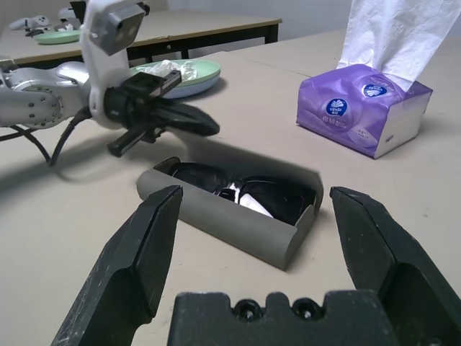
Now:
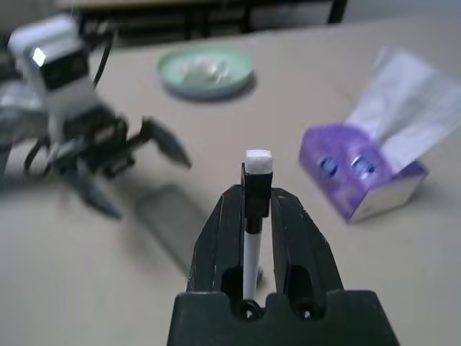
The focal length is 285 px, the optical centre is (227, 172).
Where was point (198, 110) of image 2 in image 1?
hidden
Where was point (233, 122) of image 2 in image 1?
[215, 108]
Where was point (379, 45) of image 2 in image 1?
[322, 47]
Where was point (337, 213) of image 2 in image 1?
[360, 152]
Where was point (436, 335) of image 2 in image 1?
out of view
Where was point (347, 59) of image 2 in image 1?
[301, 57]
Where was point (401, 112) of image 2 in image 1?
[391, 35]
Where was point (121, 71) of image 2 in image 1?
hidden
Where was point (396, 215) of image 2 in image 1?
[416, 143]
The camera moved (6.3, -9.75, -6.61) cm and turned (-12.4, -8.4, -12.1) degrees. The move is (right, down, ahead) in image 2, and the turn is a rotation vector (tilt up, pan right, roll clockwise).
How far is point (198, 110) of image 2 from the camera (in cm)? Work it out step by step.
Match in image 1: hidden, so can't triangulate
Depth: about 47.4 cm
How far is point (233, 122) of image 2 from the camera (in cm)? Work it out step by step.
Match in image 1: (215, 108)
Lens distortion: small
With the camera's turn undone = (215, 108) rotated by (12.4, 8.4, 12.1) degrees = (279, 42)
Disparity in y = 42 - 122 = -80 px
Pixels from centre = 42 - 172 = -130 px
Depth = (focal length * move down - pixels from centre * move ahead) / disparity = (285 * (-9.75) - (-130) * (-6.61)) / (-80) = (-2778.75 - 859.3) / (-80) = -3638.05 / (-80) = 45.5 cm
